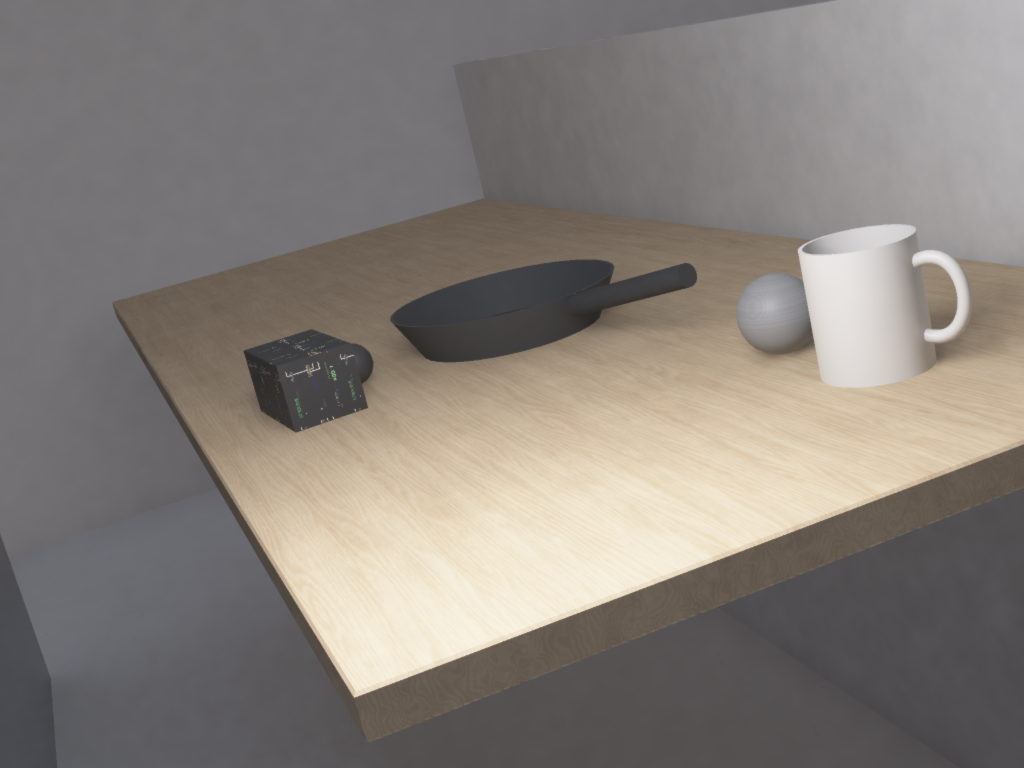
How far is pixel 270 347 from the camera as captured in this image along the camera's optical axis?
4.369ft

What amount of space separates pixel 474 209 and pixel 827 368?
1540mm

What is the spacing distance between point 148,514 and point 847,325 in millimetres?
2667

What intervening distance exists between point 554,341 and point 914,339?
1.459 feet

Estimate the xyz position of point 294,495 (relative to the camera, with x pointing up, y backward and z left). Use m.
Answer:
(-0.087, -1.071, 0.169)

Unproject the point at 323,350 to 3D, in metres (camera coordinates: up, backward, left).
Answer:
(0.031, -1.258, 0.172)

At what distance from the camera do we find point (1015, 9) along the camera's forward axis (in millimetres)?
1147

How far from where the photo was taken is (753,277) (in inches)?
56.46

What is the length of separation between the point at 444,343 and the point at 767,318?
376 mm

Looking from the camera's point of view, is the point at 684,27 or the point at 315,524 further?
the point at 684,27

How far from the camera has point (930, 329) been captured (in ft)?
3.29

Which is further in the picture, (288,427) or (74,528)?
(74,528)

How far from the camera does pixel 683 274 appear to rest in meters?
1.20

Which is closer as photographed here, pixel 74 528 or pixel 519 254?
pixel 519 254

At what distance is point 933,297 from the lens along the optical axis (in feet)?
3.92

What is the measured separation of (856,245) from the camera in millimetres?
1053

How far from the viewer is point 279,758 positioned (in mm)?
2018
